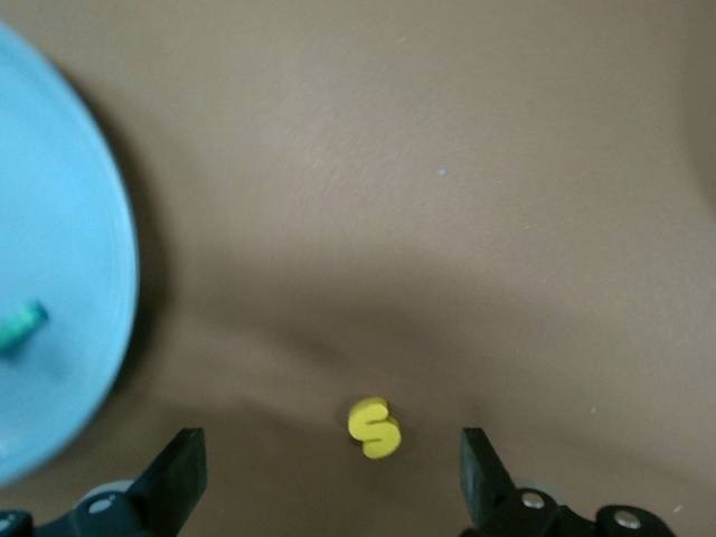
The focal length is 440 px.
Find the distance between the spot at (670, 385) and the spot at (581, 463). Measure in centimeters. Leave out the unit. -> 5.3
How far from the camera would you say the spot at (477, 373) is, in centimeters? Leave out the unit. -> 19.3
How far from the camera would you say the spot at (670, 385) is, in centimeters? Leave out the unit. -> 19.3
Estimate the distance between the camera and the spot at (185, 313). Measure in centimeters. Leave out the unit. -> 19.0
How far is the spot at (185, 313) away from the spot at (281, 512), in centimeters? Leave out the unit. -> 10.3
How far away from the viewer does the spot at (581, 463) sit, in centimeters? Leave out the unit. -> 19.8
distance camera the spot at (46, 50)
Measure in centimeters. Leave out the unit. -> 17.6
